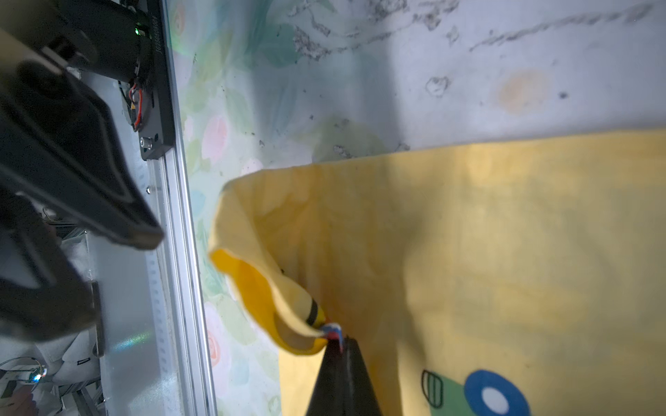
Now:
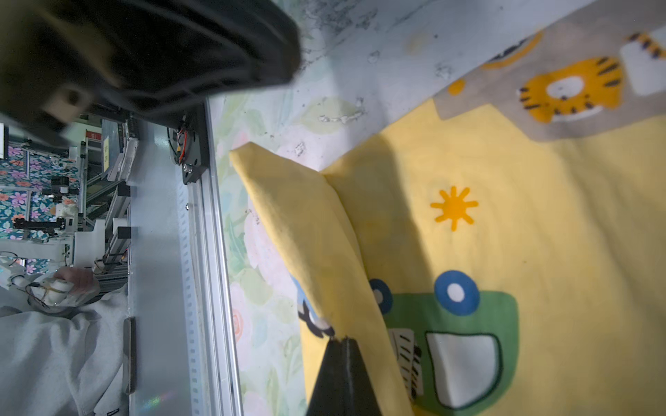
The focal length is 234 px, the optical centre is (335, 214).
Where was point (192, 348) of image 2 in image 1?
[162, 346]
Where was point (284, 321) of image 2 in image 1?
[269, 375]
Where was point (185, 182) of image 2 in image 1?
[144, 157]
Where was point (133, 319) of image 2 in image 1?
[95, 284]
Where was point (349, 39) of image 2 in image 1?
[400, 37]
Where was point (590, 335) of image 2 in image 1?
out of view
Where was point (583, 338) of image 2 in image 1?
out of view
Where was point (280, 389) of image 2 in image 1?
out of view
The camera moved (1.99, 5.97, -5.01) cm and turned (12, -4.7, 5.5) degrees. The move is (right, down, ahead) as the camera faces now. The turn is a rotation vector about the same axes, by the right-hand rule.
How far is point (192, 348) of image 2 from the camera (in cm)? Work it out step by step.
Match in image 1: (162, 346)
Lens distortion: small, but non-square pixels can throw off triangulation
Depth ≈ 31.1 cm
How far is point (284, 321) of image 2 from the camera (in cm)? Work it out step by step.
Match in image 1: (269, 375)
Lens distortion: small, but non-square pixels can throw off triangulation
Depth ≈ 19.2 cm
